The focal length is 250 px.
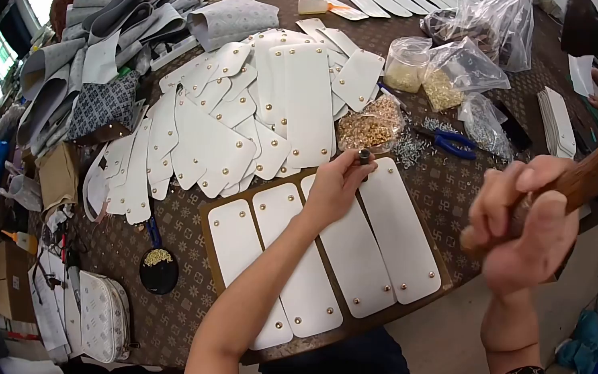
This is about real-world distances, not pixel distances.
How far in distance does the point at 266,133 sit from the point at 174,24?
656 mm

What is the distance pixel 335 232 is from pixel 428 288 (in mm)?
194

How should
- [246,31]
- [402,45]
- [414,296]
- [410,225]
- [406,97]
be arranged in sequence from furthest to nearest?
[246,31], [406,97], [402,45], [410,225], [414,296]

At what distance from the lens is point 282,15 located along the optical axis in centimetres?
73.9

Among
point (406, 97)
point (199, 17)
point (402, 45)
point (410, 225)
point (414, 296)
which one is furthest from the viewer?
point (199, 17)

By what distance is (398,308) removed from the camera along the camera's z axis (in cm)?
35.5

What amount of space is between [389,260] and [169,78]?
76.3 centimetres

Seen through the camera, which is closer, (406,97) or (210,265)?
(210,265)

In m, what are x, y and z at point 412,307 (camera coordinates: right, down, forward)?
(0.189, 0.211, 0.355)

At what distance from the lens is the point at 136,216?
47.3cm

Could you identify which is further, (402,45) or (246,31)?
(246,31)

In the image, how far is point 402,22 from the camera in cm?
67.0

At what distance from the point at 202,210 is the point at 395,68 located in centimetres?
54.7

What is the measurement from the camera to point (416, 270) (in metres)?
0.36

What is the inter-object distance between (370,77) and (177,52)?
25.55 inches

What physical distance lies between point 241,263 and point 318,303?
0.15 m

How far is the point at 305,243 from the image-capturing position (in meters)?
0.37

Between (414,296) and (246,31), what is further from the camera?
(246,31)

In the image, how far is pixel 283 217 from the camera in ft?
1.45

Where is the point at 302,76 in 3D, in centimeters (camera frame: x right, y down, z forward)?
(0.3, -20.9, 43.6)

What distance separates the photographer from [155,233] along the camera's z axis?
465 millimetres

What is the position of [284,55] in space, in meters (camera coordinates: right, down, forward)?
(-0.034, -0.262, 0.443)

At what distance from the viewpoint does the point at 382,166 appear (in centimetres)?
45.1
